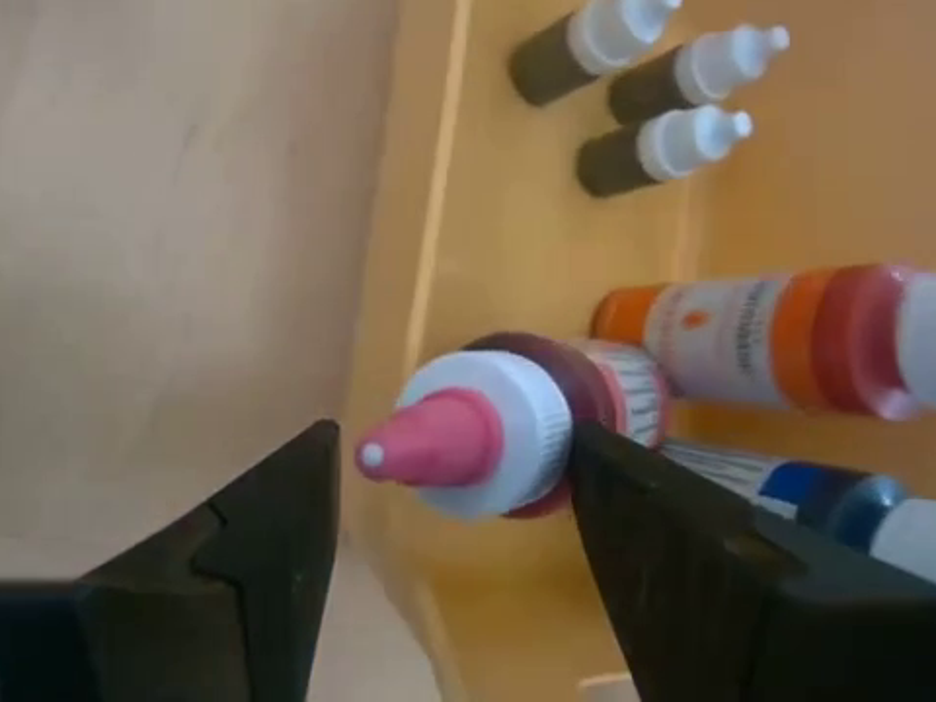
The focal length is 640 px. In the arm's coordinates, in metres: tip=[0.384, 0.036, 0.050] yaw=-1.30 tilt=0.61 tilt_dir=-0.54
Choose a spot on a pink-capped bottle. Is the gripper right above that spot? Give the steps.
Pink-capped bottle: at (486, 435)
Spot straight below the gripper: (446, 461)
Error right in the picture ≈ -0.004 m
Error up in the picture ≈ 0.005 m
Picture right, in the arm's axes = (cos(yaw), sin(yaw)) = (cos(-1.30), sin(-1.30)) = (0.267, -0.964)
Picture up, in the arm's axes = (-sin(yaw), cos(yaw)) = (0.964, 0.267)
Move = error right × picture right + error up × picture up = -0.004 × (0.267, -0.964) + 0.005 × (0.964, 0.267) = (0.004, 0.005) m
Target = tip + move = (0.384, 0.036) + (0.004, 0.005) = (0.388, 0.041) m
Distance to move = √(0.004² + 0.005²) = 0.006 m
Lined up (within 0.02 m)? 0.006 < 0.02, so yes
